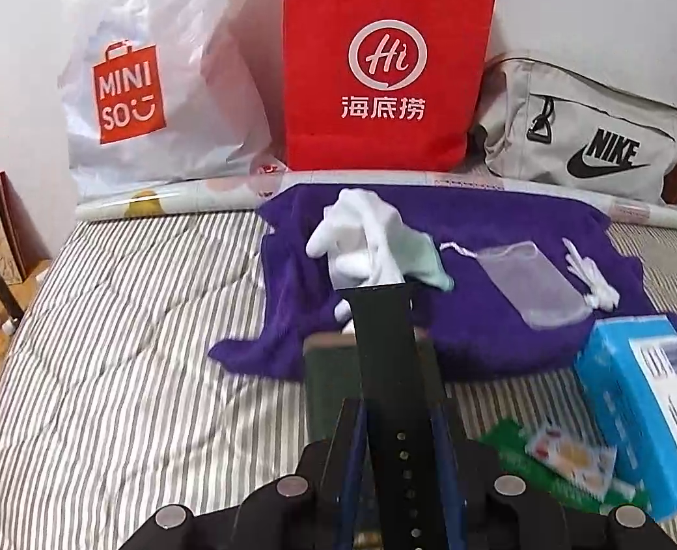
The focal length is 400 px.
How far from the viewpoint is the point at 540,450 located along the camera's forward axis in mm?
218

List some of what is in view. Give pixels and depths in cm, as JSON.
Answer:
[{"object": "striped bed", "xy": [112, 410], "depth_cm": 25.9}, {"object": "blue carton", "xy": [659, 410], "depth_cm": 19.2}, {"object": "black strap", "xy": [402, 442], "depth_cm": 11.4}, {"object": "purple cloth", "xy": [470, 273], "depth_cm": 35.7}, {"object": "red paper bag", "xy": [386, 71], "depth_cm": 40.4}]

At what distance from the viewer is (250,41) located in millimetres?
410

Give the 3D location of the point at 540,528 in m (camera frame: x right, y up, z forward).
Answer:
(0.035, -0.046, 0.054)

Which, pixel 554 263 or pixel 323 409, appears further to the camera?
pixel 554 263

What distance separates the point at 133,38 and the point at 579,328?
48.6 centimetres

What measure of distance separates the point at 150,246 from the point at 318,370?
27.4 cm

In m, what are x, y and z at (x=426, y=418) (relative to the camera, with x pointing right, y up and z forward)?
(0.027, -0.045, 0.117)

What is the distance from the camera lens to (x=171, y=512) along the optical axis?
0.217ft

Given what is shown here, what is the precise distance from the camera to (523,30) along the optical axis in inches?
18.22

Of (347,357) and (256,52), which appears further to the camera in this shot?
(256,52)

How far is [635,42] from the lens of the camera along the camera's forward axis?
445mm

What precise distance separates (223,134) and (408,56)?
217 millimetres

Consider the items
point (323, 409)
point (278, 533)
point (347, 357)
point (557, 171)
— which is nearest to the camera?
point (278, 533)

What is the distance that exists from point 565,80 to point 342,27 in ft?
0.940

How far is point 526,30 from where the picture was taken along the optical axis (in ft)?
1.511

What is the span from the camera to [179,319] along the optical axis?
32.6 cm

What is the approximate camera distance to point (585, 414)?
257 mm
